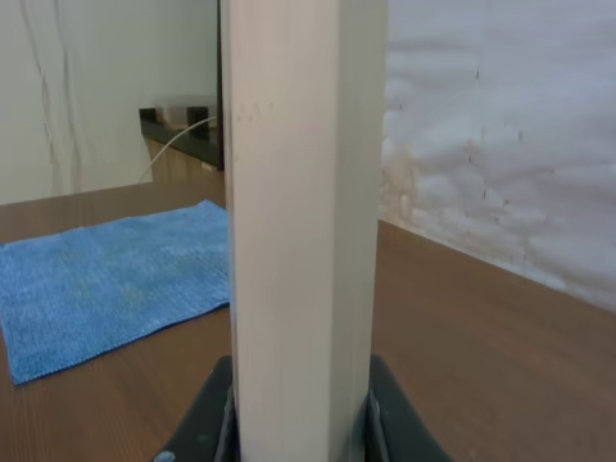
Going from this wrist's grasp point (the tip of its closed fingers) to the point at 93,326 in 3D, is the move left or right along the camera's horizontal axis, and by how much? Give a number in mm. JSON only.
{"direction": "left", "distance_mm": 192}

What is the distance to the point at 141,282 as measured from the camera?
44.7cm

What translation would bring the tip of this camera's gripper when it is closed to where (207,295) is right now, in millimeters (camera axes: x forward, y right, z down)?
(325, -100, 35)

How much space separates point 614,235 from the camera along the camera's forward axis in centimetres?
40.8

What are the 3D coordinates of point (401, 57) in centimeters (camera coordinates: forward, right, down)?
(56.9, 12.5, -23.5)

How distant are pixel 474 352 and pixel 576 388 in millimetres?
74

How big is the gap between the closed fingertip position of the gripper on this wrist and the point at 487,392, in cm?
26.9

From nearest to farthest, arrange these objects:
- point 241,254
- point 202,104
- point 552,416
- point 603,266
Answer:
1. point 241,254
2. point 552,416
3. point 603,266
4. point 202,104

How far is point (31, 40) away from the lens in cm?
128.7

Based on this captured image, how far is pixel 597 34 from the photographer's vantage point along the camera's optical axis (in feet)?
1.29

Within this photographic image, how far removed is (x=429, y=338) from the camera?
37.3 cm

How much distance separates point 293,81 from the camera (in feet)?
0.20

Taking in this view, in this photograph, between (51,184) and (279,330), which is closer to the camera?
(279,330)

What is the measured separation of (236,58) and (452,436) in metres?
0.29

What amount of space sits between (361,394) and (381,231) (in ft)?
1.73

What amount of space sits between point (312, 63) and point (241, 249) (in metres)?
0.03

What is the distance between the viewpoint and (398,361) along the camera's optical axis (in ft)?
1.13

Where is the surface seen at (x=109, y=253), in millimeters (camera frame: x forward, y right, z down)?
(512, -245, 28)

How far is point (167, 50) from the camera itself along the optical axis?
1554 mm

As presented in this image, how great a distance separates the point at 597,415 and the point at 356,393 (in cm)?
30.7

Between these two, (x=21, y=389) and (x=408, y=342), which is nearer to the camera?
(x=21, y=389)

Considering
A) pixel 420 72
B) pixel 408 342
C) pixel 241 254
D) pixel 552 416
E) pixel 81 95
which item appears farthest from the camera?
pixel 81 95

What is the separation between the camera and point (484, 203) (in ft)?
1.67

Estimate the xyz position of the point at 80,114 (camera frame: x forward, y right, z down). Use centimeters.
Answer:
(143.4, -79.3, -40.4)

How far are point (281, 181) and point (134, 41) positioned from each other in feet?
5.49

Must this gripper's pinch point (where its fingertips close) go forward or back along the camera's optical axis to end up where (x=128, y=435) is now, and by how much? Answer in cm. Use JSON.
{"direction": "forward", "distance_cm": 16.9}

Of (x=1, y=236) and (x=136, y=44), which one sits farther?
(x=136, y=44)
